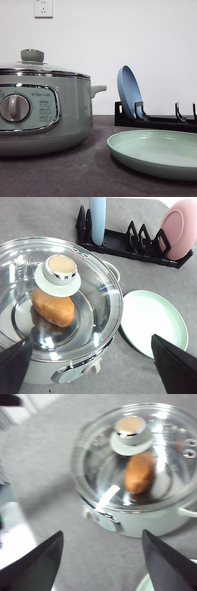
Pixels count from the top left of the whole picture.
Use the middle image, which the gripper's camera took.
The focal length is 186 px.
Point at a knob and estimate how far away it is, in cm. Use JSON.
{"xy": [58, 273], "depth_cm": 26.0}
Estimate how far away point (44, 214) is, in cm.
65.9
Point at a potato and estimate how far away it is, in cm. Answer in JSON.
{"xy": [53, 308], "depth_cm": 33.6}
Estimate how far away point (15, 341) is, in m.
0.25
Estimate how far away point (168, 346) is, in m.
0.11
